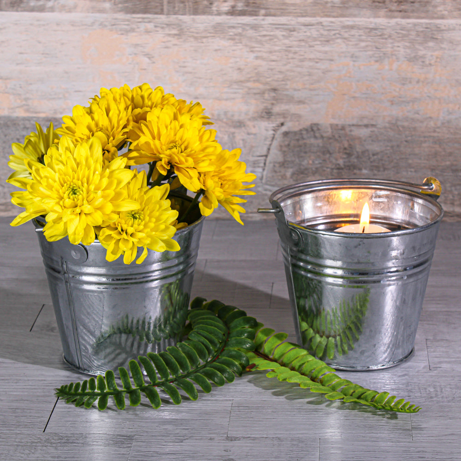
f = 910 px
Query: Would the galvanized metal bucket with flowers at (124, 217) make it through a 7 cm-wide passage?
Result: No.
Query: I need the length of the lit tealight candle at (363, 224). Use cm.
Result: 3.7
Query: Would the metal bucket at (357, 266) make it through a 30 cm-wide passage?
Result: Yes.
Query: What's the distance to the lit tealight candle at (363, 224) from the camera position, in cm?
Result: 63.1
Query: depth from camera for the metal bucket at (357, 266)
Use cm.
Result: 58.4
